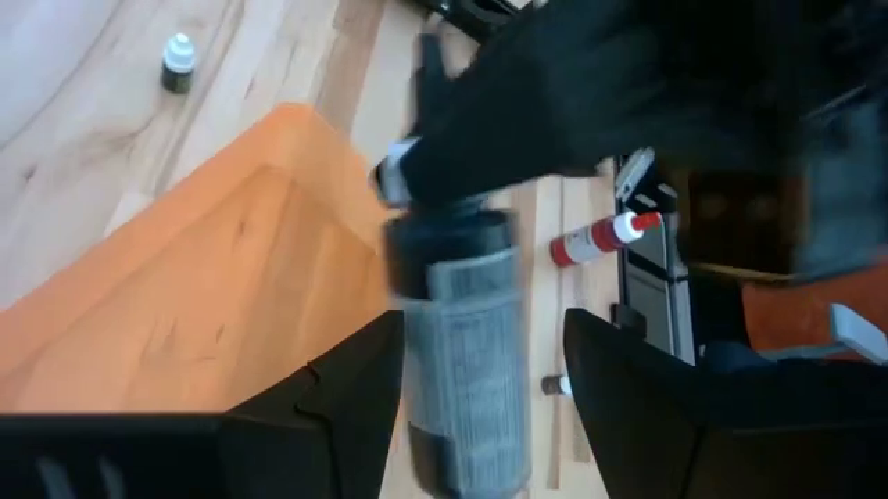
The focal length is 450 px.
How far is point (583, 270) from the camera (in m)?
0.53
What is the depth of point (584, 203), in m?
0.57
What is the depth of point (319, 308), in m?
0.34
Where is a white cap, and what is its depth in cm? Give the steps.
Position in the image: (181, 47)
Endpoints: (179, 33), (179, 72)
Size in pixels = 72 − 33 = 39 px
Actual size ≈ 2.4 cm
Depth = focal length × actual size / size in pixels = 450 × 2.4 / 39 = 27.7 cm
